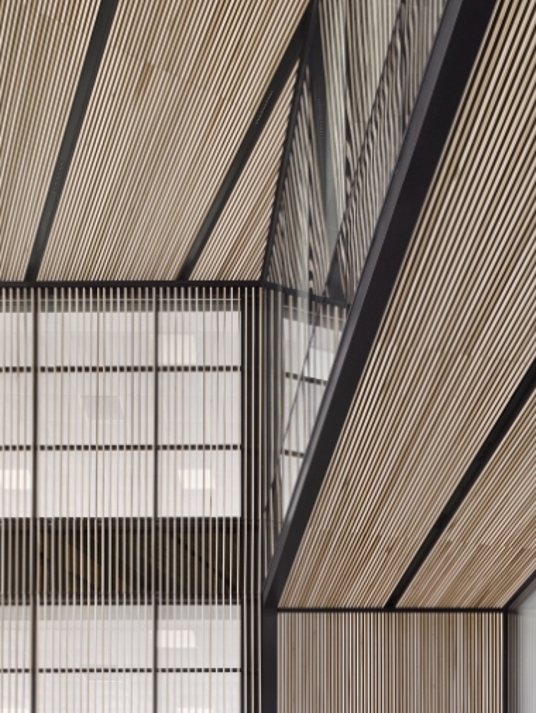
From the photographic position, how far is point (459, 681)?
67.2 ft

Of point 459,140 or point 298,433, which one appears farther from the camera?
point 298,433

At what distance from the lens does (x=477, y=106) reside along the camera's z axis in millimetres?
8842

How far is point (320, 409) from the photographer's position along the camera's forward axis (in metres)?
14.2

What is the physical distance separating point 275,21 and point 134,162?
3353 mm

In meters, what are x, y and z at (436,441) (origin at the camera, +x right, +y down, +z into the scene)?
(1.50, 0.76, 14.51)

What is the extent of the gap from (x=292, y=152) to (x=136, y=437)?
17.4ft

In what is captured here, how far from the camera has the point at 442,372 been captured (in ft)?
42.2

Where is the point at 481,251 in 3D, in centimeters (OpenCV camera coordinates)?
(139, -69, 1069)

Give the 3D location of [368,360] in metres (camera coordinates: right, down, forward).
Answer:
(0.77, 0.03, 12.54)

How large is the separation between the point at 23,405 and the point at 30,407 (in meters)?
0.10

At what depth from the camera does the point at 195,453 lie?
70.9 feet

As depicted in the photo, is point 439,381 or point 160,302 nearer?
point 439,381

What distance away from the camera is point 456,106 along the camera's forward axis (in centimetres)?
883

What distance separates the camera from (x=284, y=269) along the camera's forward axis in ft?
63.5

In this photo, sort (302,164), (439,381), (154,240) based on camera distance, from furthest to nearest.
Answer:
1. (154,240)
2. (302,164)
3. (439,381)

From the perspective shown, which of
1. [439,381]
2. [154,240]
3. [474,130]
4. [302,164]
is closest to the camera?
[474,130]

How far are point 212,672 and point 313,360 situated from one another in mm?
6589

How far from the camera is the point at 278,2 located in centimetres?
1577

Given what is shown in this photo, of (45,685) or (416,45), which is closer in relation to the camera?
(416,45)

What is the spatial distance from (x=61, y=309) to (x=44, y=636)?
14.3ft

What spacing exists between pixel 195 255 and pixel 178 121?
3.52m

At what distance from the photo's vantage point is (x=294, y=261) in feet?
59.4
